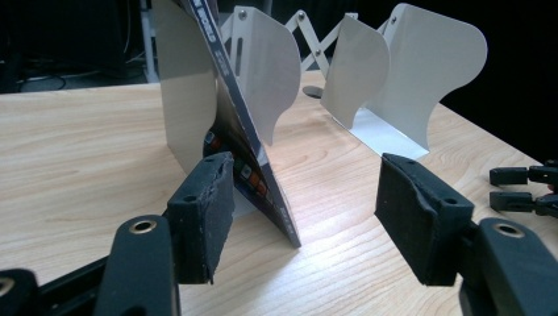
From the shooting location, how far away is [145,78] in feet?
5.667

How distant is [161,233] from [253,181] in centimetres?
23.3

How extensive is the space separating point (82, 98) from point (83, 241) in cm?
24.0

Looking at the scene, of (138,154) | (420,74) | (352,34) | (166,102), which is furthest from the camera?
(420,74)

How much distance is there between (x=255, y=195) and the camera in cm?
29.4

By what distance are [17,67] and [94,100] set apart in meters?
1.540

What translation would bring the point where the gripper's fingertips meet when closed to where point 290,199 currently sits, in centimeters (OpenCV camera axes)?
(0.3, 3.8, 19.6)

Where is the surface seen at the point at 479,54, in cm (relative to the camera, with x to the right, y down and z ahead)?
(24.5, -12.5, 34.2)

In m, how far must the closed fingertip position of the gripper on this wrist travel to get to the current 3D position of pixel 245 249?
0.164

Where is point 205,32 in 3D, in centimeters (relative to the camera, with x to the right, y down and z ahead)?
(-3.1, -5.3, 12.1)

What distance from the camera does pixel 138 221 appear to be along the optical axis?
0.223 feet

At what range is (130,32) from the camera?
1.716m

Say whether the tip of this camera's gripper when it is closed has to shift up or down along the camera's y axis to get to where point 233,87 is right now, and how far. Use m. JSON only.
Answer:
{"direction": "up", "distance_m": 0.041}

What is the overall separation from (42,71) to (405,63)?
1.945m

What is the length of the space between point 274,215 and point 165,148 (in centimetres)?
15.8

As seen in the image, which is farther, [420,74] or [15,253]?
[420,74]

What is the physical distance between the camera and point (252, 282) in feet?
0.760

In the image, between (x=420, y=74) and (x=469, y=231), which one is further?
(x=420, y=74)

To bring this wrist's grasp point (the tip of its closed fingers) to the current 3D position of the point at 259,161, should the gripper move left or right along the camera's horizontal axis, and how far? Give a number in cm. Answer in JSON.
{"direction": "left", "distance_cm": 2.2}

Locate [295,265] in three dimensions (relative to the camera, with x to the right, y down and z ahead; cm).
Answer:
(1.6, 9.5, 25.0)

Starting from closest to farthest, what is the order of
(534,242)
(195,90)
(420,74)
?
(534,242)
(195,90)
(420,74)

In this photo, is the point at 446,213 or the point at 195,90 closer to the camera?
the point at 446,213

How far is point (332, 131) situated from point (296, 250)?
0.219m

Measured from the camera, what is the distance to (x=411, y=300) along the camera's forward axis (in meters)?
0.243

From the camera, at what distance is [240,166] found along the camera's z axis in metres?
0.310

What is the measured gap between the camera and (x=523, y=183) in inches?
14.56

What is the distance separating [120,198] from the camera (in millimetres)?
272
